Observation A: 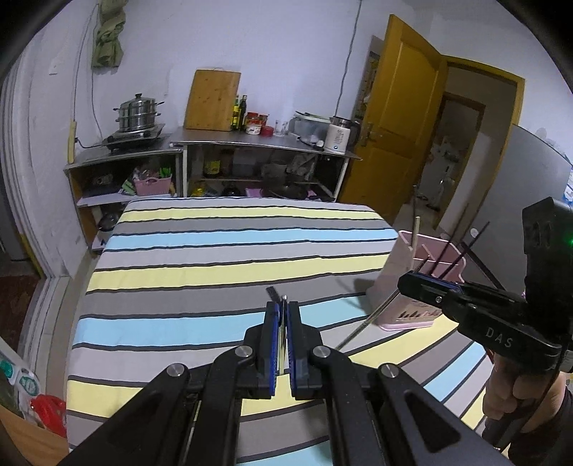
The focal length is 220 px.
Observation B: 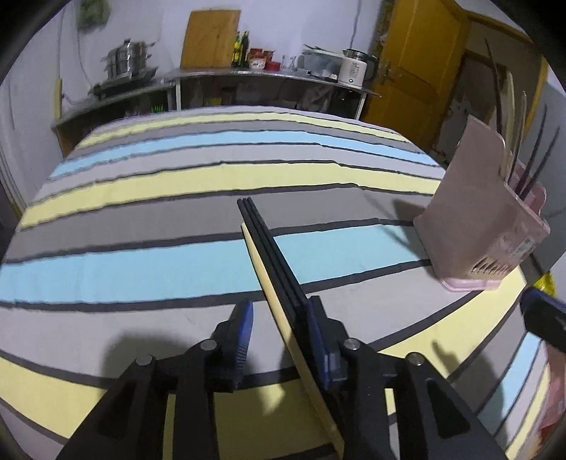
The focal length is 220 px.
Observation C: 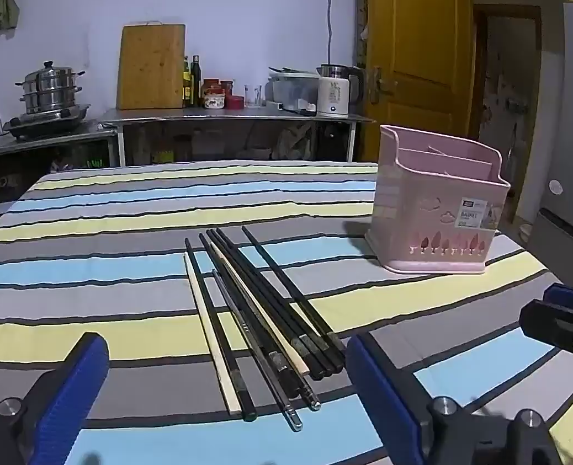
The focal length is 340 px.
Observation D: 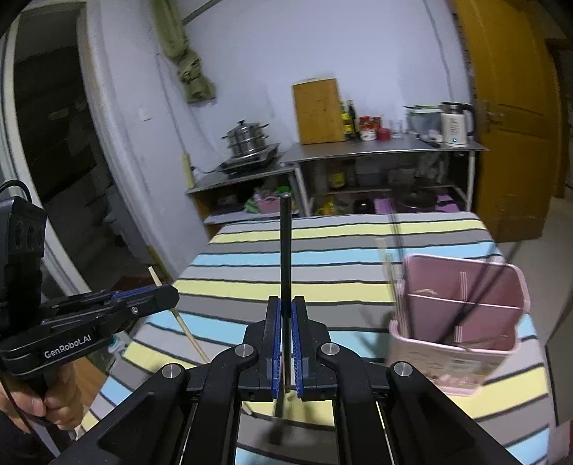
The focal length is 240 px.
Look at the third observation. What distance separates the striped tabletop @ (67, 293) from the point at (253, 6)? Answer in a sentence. The Euclidean distance from the striped tabletop @ (67, 293) to the point at (253, 6) measures 172.1 cm.
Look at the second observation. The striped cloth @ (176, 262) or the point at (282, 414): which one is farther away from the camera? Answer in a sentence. Between the striped cloth @ (176, 262) and the point at (282, 414), the more distant from the lens is the striped cloth @ (176, 262).
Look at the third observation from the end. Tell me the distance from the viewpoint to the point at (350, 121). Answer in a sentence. The camera is separated from the point at (350, 121) by 42.0 cm.
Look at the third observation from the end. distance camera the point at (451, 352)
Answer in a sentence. The point at (451, 352) appears at a camera distance of 11.4 cm.
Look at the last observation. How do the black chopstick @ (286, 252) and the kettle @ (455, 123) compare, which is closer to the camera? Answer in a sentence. Between the black chopstick @ (286, 252) and the kettle @ (455, 123), the one closer to the camera is the black chopstick.
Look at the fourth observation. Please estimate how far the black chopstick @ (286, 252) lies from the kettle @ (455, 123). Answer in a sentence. The distance from the black chopstick @ (286, 252) to the kettle @ (455, 123) is 125.4 cm.
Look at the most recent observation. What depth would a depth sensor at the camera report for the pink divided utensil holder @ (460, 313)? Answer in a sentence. Relative to the camera, the pink divided utensil holder @ (460, 313) sits at a depth of 17.5 cm.
